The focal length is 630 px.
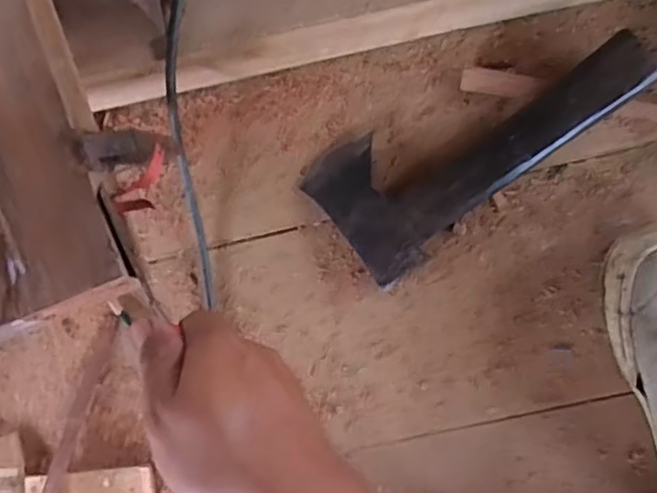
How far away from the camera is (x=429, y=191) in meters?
0.492

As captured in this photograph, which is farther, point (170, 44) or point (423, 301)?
point (423, 301)

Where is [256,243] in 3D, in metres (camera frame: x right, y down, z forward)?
(-0.059, -0.002, 0.527)

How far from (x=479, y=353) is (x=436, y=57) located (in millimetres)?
243

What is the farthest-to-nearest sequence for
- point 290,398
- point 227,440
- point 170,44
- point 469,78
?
point 469,78
point 170,44
point 290,398
point 227,440

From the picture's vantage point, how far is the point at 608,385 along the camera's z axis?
483 mm

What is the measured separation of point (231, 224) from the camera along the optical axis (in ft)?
1.737

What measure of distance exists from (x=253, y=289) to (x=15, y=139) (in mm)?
225

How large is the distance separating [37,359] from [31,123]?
0.269 m

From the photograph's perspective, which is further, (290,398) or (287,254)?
(287,254)

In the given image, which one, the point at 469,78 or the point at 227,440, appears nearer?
the point at 227,440

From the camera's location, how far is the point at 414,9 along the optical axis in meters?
0.449

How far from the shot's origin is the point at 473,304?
508 mm

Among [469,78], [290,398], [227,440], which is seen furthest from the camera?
[469,78]

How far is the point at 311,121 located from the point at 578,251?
0.790 feet

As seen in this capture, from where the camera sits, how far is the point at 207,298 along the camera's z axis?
527mm

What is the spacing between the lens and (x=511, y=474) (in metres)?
0.488

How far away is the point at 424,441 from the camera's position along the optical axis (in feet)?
1.636

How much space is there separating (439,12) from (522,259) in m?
0.199

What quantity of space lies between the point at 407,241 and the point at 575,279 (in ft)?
0.456

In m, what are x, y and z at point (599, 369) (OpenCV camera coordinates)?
(0.216, 0.098, 0.487)

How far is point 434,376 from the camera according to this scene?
0.506 meters

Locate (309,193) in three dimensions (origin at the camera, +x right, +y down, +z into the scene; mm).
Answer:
(-15, -43, 517)
